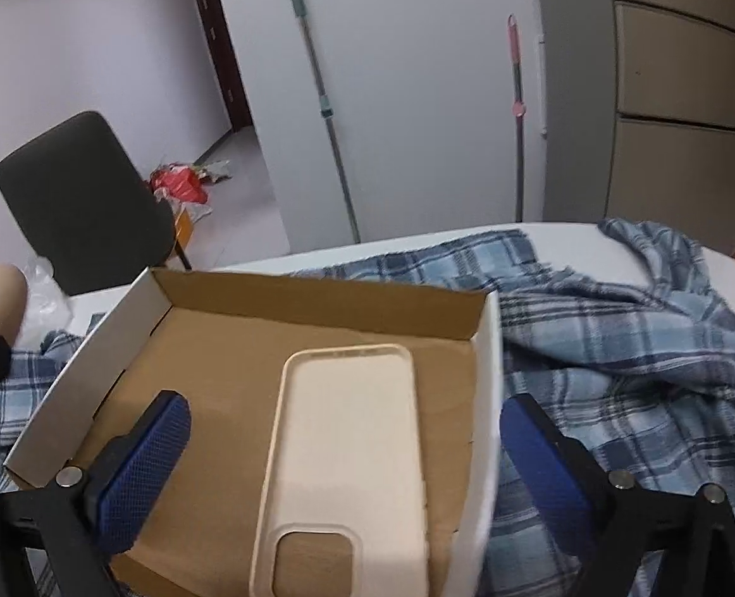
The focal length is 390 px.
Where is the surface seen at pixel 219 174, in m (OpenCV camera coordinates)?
(-1.099, -0.921, 2.650)

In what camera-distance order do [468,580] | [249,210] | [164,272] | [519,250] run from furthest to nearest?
[249,210]
[519,250]
[164,272]
[468,580]

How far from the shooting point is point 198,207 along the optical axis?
2.20 metres

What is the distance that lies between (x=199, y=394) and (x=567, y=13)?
3.597ft

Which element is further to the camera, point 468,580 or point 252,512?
point 252,512

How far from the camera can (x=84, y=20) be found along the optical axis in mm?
1442

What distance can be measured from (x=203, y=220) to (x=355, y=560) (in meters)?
2.37

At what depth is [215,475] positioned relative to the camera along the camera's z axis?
178 mm

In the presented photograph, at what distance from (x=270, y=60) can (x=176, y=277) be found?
1041 mm

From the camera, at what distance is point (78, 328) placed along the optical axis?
0.30m

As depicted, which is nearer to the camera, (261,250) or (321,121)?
(321,121)

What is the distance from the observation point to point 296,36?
95.2 centimetres

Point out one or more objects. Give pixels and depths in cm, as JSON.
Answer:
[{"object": "cream phone case", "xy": [344, 470], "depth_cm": 17.4}, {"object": "box", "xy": [319, 306], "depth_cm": 23.2}, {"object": "dark chair", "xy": [85, 198], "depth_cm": 75.3}, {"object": "rumpled blue plaid cloth", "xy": [660, 356], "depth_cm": 14.7}]

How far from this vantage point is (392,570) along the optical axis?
5.29 inches

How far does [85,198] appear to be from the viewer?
0.75m

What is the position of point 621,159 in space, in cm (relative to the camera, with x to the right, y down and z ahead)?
(56.3, -29.5, 68.1)

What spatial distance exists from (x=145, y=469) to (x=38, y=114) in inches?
88.62

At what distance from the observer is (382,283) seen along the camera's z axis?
0.21 m
